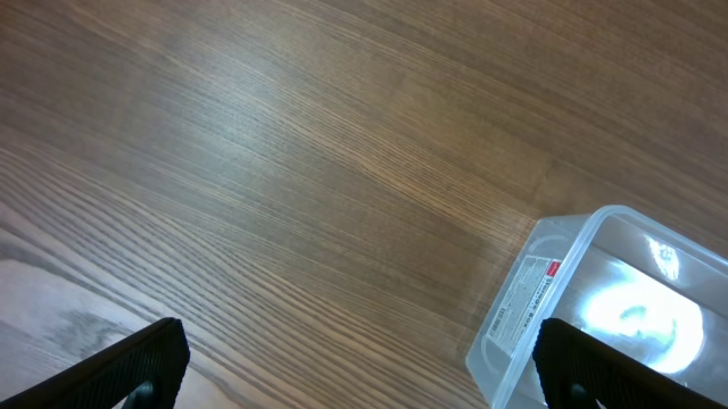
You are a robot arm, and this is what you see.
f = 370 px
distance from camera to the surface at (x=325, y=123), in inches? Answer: Its depth is about 14 in.
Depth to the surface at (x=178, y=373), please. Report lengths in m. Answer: It's roughly 0.09 m from the lens.
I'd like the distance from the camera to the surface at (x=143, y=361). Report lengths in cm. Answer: Looks like 8 cm.
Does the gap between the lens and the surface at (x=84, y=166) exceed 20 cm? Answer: yes
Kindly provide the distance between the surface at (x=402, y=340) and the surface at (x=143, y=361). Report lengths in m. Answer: Roughly 0.30 m in a straight line.
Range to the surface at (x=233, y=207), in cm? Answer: The surface at (x=233, y=207) sits about 34 cm away.
